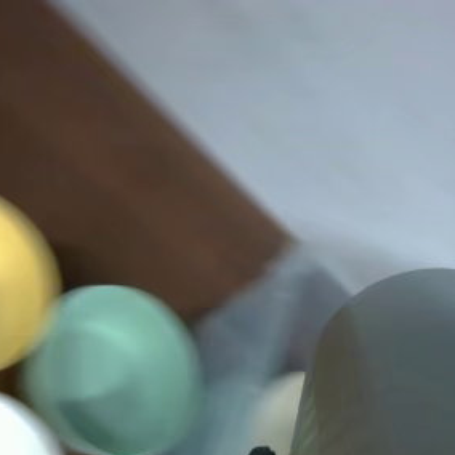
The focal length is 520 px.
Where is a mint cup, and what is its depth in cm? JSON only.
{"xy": [114, 366], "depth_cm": 39.1}
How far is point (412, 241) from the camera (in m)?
0.623
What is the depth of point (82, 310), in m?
0.366
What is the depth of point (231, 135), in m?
0.567
